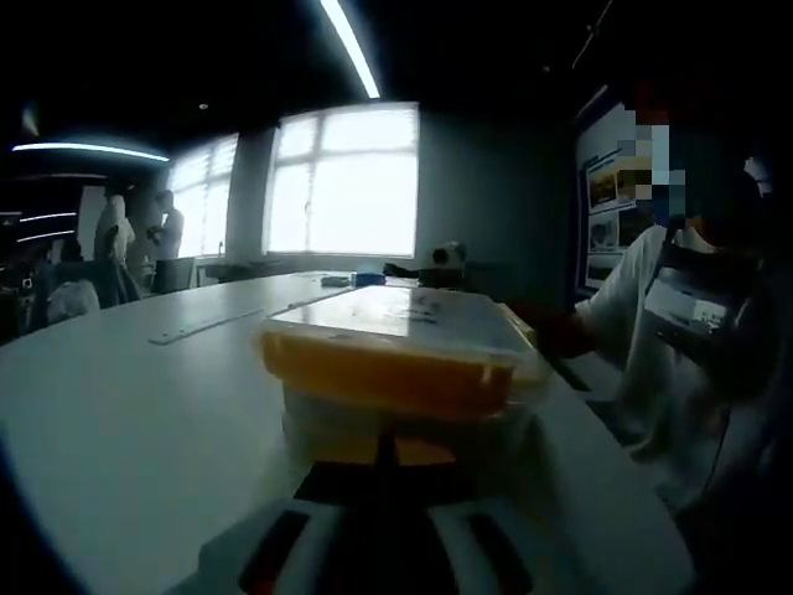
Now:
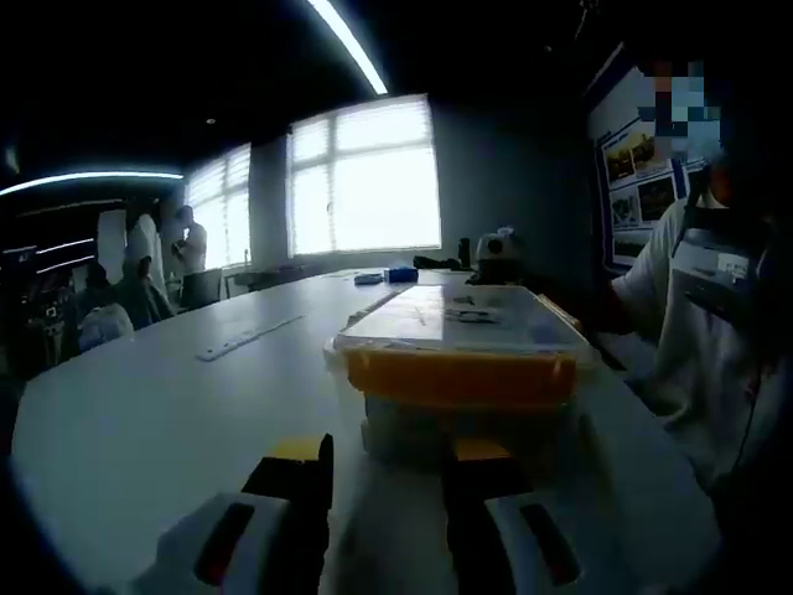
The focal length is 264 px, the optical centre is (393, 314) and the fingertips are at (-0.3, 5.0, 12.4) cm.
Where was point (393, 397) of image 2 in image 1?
[307, 386]
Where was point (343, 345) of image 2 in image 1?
[267, 328]
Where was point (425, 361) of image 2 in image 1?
[337, 349]
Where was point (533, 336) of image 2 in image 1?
[471, 338]
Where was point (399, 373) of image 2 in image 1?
[309, 360]
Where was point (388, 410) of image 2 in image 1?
[306, 402]
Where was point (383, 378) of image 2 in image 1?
[295, 364]
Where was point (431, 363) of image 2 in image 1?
[344, 352]
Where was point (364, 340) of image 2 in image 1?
[287, 324]
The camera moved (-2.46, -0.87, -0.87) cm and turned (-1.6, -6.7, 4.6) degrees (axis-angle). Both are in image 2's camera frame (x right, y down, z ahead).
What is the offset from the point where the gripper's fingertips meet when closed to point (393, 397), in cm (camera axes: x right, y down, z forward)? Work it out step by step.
Same point in image 1: (307, 386)
Lens distortion: too large to triangulate
Depth ≈ 13.9 cm
Right of the camera = (x - centre x) * depth / focal length = (393 - 393) * 13.9 / 264 = 0.0 cm
Down from the camera = (y - centre y) * depth / focal length = (397 - 314) * 13.9 / 264 = 4.4 cm
Offset = (right, down, depth) - fingertips = (0.0, 4.4, 13.9) - (-0.3, 5.0, 12.4) = (0.3, -0.6, 1.5) cm
Between the fingers? maybe
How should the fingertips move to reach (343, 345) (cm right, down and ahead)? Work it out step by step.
Same point in image 1: (267, 328)
Lens distortion: too large to triangulate
Depth ≈ 14.0 cm
Right of the camera = (x - centre x) * depth / focal length = (343 - 393) * 14.0 / 264 = -2.7 cm
Down from the camera = (y - centre y) * depth / focal length = (345 - 314) * 14.0 / 264 = 1.6 cm
Offset = (right, down, depth) - fingertips = (-2.7, 1.6, 14.0) - (-0.3, 5.0, 12.4) = (-2.4, -3.4, 1.6) cm
Between the fingers? no
